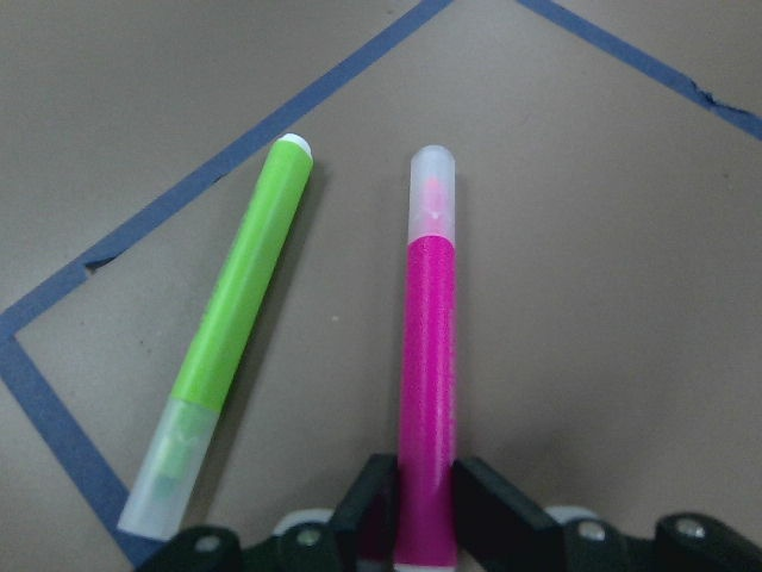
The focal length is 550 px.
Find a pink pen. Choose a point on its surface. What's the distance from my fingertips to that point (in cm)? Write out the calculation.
Where the fingertips would meet: pixel (424, 485), depth ≈ 16.0 cm
Pink pen: pixel (426, 547), depth ≈ 13.5 cm
Ahead = object depth - fingertip depth = 13.5 - 16.0 = -2.5 cm
Right of the fingertips ≈ -0.1 cm
Down from the fingertips ≈ 0.6 cm
Distance = sqrt(ahead^2 + right^2 + down^2) = sqrt((-2.5)^2 + (-0.1)^2 + 0.6^2) = 2.6 cm
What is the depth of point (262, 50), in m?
0.232
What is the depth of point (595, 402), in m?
0.163
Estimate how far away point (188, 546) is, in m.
0.099
